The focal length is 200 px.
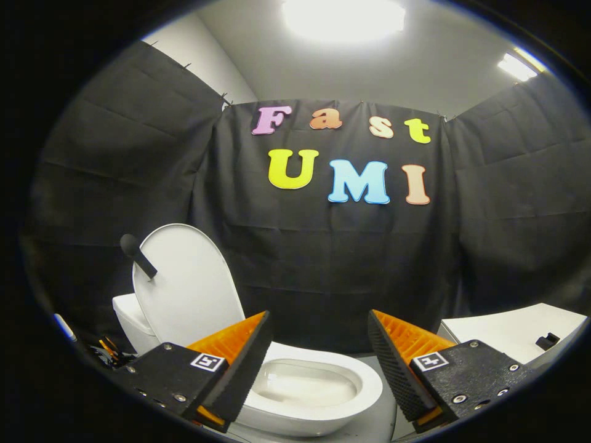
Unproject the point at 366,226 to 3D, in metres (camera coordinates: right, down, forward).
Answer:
(0.403, 0.029, 1.099)

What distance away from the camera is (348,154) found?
119.5cm

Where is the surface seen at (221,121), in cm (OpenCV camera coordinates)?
(-61.8, -89.6, 133.8)

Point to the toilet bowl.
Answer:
(320, 387)

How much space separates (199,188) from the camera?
1238 millimetres

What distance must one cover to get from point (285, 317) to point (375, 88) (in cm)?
297.2

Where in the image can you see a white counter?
[511,329]

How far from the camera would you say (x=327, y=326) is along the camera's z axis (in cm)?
105.0

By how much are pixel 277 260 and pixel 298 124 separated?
1.070 meters

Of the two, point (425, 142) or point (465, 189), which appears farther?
point (425, 142)

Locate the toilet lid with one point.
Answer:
(184, 289)

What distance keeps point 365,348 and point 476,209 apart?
123.1 centimetres

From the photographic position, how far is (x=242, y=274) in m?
1.158

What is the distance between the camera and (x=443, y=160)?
107.4 cm

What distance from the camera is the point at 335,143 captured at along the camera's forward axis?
122.7 cm

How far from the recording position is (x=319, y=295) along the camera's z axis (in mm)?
1082

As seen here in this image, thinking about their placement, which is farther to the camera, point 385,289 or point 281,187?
point 281,187

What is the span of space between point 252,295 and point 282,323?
27.2 cm

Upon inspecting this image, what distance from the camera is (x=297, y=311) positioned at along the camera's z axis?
1086mm

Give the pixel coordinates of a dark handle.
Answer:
[137,255]
